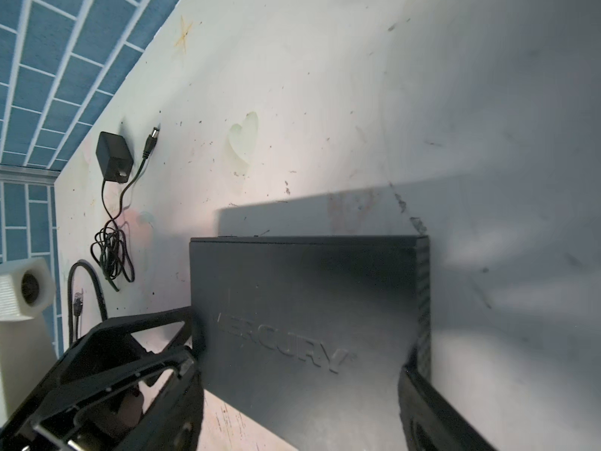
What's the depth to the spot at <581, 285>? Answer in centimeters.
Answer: 8.6 cm
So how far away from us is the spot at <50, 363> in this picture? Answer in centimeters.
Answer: 16.8 cm
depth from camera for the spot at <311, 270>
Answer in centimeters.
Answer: 11.6 cm
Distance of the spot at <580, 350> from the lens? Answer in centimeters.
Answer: 8.6 cm
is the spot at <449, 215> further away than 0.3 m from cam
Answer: no
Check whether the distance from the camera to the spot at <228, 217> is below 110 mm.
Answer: no
